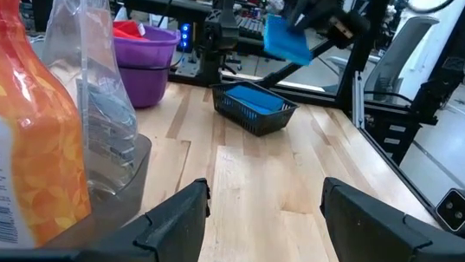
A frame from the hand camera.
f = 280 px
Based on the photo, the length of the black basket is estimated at 17 cm.
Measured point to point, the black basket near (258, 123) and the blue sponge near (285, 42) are 16 cm apart.
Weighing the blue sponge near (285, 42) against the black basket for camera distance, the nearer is the blue sponge.
